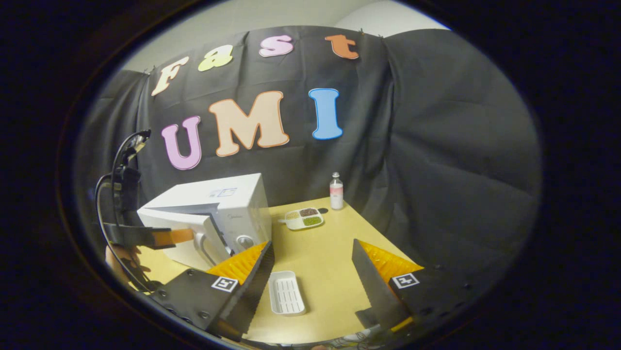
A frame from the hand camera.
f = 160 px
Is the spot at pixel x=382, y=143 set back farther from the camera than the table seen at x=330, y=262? yes
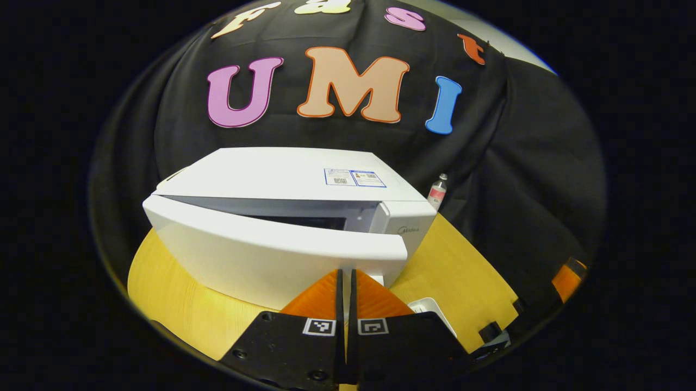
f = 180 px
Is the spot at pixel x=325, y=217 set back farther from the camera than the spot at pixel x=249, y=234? yes
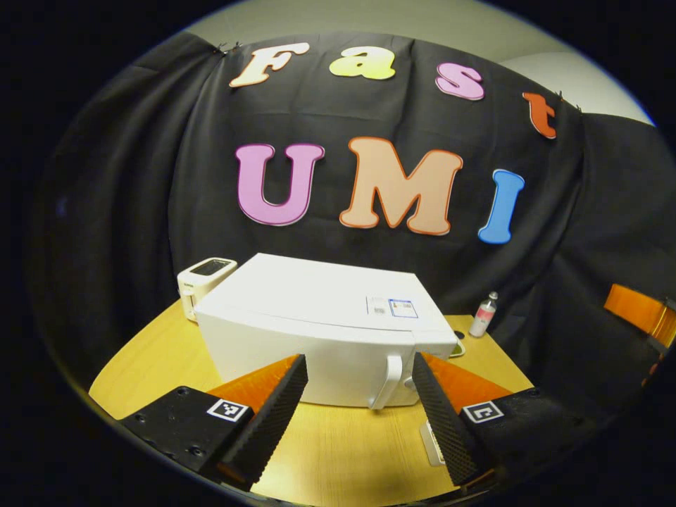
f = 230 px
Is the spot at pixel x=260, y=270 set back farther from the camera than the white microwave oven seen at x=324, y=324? yes
